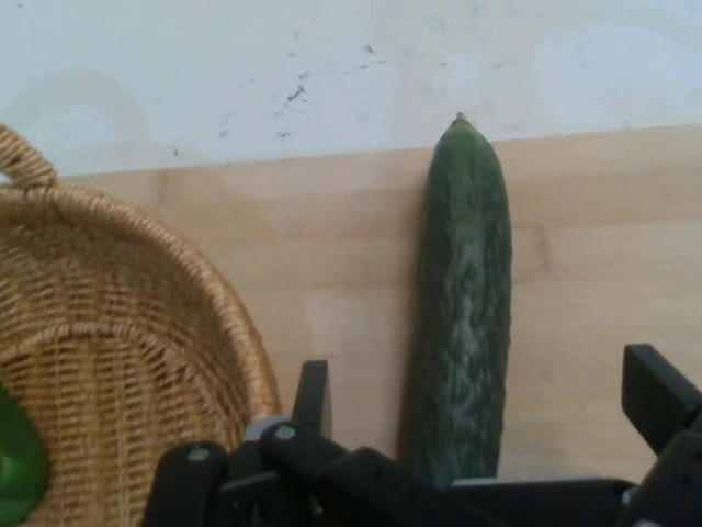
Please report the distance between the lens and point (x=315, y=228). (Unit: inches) 12.8 in.
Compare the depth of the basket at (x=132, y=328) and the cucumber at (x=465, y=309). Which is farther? The basket.
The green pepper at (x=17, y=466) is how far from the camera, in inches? 10.9 in.
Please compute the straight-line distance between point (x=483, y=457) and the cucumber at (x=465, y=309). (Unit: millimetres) 55 mm.
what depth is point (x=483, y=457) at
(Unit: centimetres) 24.1 cm.
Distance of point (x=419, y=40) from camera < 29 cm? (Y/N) N.
